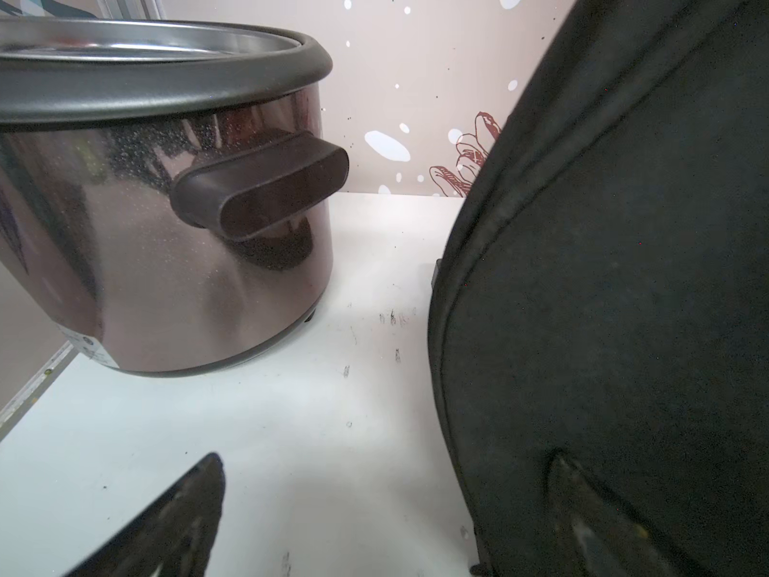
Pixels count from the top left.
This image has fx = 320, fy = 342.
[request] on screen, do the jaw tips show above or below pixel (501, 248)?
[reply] below
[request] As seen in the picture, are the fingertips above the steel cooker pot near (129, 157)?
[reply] no
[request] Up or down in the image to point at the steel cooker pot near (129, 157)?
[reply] up
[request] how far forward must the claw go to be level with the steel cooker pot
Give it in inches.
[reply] 2.6
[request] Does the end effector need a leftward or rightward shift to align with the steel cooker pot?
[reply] left
